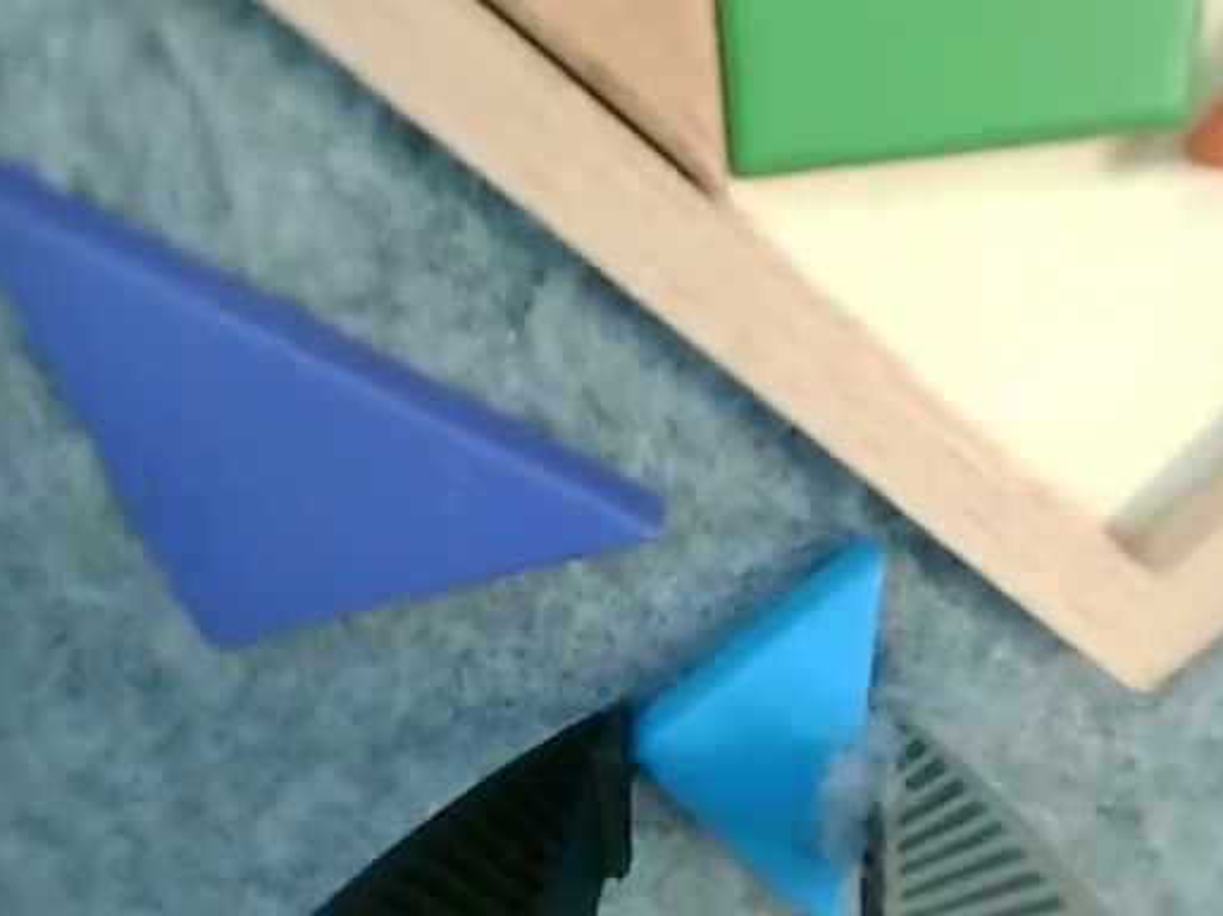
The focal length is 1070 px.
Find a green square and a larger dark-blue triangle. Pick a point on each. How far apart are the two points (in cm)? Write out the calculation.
Green square: pixel (940, 75), depth ≈ 8.0 cm
Larger dark-blue triangle: pixel (272, 466), depth ≈ 9.9 cm
Offset in the image plane ≈ 6.3 cm
Depth offset = 9.9 − 8.0 = 1.9 cm
Distance = √(offset in the image plane² + depth offset²) = √(6.3² + 1.9²) = 6.6 cm
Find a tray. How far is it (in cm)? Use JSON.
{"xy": [704, 311], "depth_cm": 9.1}
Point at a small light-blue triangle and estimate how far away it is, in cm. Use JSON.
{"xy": [761, 716], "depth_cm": 11.2}
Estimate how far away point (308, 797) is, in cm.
12.8
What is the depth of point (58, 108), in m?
0.094
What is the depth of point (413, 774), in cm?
12.6
